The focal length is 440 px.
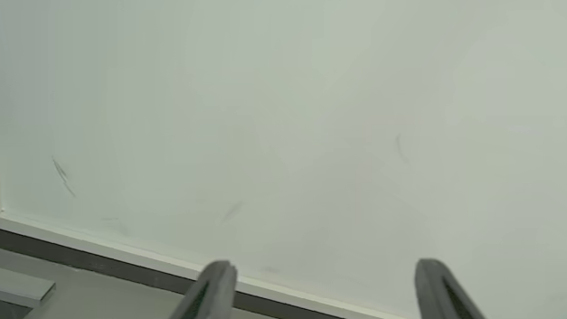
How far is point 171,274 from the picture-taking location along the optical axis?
2.458ft

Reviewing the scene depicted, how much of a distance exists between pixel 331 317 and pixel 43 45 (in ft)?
1.958

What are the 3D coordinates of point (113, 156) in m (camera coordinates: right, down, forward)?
(-0.252, -0.002, 0.684)

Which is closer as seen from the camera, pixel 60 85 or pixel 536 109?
pixel 536 109

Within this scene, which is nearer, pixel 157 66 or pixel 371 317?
pixel 157 66

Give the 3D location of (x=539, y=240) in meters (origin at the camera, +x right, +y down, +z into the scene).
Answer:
(0.396, 0.123, 0.645)

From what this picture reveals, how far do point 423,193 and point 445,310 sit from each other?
58.6 cm

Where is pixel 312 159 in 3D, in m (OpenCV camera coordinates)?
(0.042, 0.001, 0.645)

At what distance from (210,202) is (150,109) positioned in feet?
0.522

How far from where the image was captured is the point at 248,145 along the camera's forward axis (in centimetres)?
64.9

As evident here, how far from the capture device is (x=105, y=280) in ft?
2.481

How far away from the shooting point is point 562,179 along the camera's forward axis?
0.605 m

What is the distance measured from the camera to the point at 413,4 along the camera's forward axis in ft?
1.813

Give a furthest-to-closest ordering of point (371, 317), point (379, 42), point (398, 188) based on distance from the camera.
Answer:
point (371, 317) → point (398, 188) → point (379, 42)

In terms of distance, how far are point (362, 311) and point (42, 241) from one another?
555 mm

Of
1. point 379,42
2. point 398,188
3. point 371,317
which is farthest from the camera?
point 371,317

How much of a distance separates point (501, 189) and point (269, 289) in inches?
15.77

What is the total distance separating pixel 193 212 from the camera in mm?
704

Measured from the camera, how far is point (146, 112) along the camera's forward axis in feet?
2.132

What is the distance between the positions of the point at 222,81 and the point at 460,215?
39.5 centimetres

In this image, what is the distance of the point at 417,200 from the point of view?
0.646 m

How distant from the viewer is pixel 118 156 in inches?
26.89

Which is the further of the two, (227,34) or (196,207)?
(196,207)
